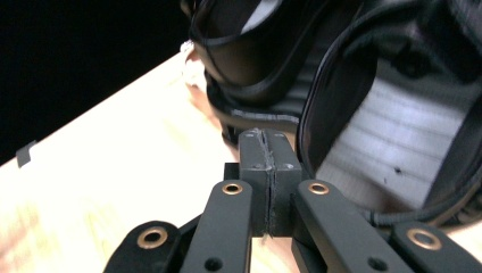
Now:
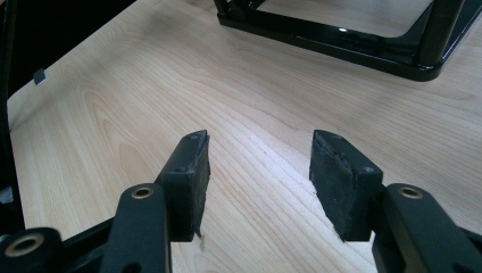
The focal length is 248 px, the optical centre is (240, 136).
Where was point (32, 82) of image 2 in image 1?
[14, 163]
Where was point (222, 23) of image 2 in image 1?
[226, 141]
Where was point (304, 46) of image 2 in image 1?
hidden
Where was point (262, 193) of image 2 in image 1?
out of view
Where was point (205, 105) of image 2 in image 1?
hidden
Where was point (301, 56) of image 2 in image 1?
hidden
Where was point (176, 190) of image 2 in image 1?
on the gripper
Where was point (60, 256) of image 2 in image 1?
on the gripper
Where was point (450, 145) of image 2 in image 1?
out of view
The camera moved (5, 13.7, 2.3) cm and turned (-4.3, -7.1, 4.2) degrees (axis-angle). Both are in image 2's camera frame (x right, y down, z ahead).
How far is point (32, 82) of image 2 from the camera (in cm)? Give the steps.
Match in image 1: (14, 163)
Lens distortion: small
With the camera's turn undone = (14, 163) rotated by (4.3, 7.1, -4.2) degrees = (68, 156)
Shift in y = 156 - 82 = 74 px
Pixels from centre = 156 - 136 = 20 px
Depth = (focal length · move down - pixels from centre · move ahead) / shift = (248 · 13.7 - 20 · 2.3) / 74 = (3397.6 - 46) / 74 = 3351.6 / 74 = 45.3 cm
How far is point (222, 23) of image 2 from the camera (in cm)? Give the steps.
Match in image 1: (226, 141)
Lens distortion: small
With the camera's turn undone = (226, 141) rotated by (4.3, 7.1, -4.2) degrees = (256, 122)
Shift in y = 122 - 23 = 99 px
Pixels from centre = 122 - 136 = -14 px
Depth = (focal length · move down - pixels from centre · move ahead) / shift = (248 · 13.7 - (-14) · 2.3) / 99 = (3397.6 - (-32.2)) / 99 = 3429.8 / 99 = 34.6 cm
